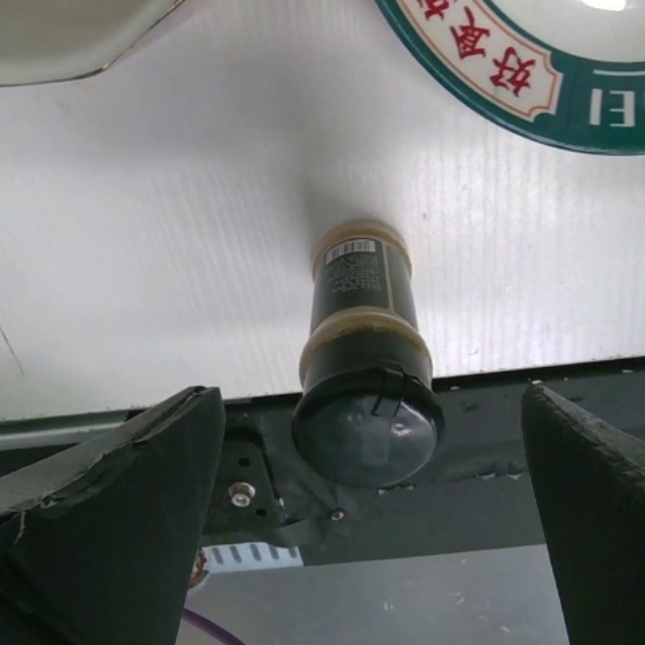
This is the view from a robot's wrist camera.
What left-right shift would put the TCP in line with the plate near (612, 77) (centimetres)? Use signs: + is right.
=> +8
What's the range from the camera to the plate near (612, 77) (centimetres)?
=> 19
